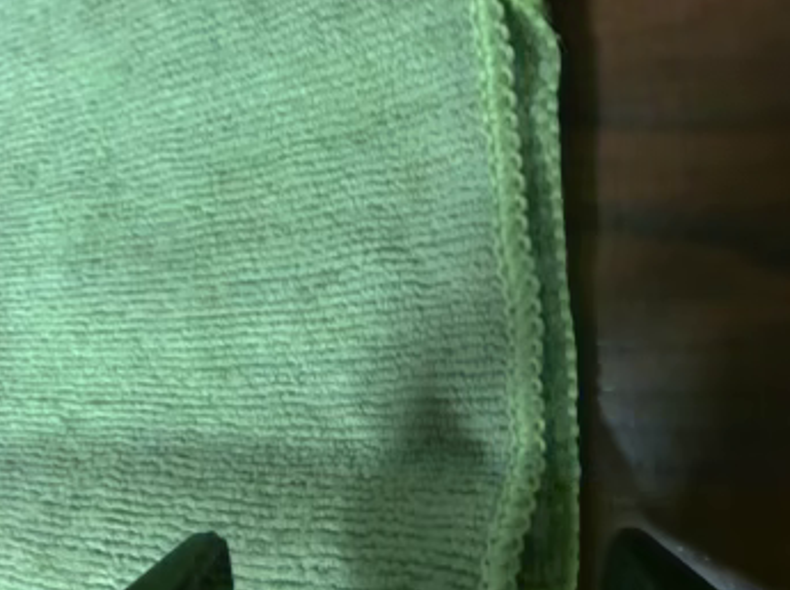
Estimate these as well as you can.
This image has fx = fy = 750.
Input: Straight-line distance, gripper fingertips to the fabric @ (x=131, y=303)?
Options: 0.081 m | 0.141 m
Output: 0.081 m
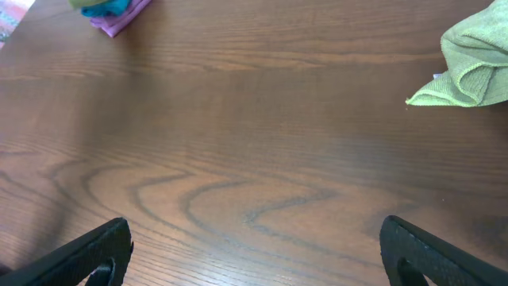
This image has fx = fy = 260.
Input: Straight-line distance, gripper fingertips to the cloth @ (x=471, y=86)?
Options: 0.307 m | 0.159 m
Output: 0.307 m
